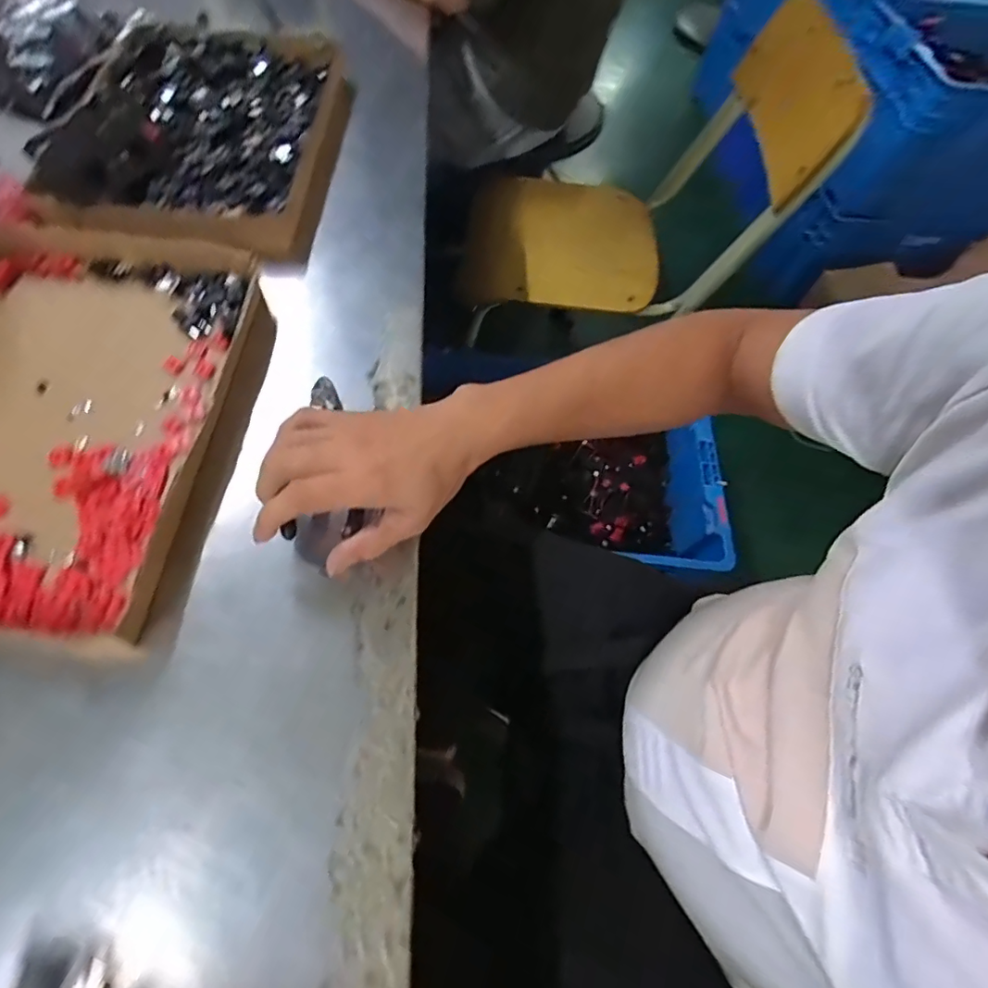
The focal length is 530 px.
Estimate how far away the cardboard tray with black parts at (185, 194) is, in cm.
53.0
